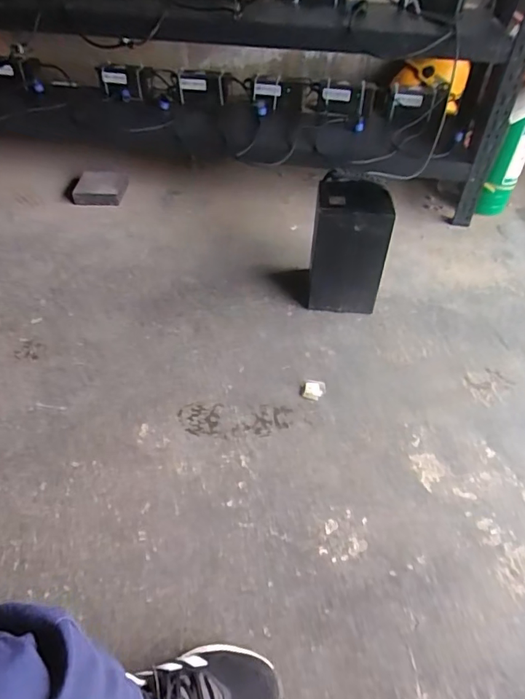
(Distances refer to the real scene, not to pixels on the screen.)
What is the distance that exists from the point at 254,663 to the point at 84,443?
0.465 m

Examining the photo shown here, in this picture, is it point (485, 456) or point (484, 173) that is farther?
point (484, 173)

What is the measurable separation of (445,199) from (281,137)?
56.4 centimetres

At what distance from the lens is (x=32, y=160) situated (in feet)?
5.023

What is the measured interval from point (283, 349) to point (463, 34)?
842mm

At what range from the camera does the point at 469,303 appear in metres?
1.136

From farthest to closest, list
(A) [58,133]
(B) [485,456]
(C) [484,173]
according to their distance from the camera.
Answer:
(A) [58,133]
(C) [484,173]
(B) [485,456]

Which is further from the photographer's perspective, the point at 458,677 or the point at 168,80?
the point at 168,80

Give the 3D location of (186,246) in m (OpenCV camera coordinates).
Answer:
(-0.217, -0.294, 1.333)

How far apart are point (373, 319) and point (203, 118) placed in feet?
2.945

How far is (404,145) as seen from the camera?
1.350 m

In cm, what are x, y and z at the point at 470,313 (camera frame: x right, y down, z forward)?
(49.6, -8.6, 111.3)

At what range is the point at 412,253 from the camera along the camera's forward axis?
4.176 feet

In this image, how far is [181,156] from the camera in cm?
147.2

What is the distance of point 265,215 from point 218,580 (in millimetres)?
1061

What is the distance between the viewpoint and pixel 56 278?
3.816 ft

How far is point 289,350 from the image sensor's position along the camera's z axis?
102.3cm

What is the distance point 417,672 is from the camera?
60.8 centimetres

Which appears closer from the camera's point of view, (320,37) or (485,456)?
(485,456)

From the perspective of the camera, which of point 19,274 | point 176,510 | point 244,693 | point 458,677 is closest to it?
point 244,693

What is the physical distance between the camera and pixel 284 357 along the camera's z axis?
100.5 cm

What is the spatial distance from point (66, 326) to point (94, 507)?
45.8 cm

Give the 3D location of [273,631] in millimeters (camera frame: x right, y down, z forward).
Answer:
(15, 386, 639)
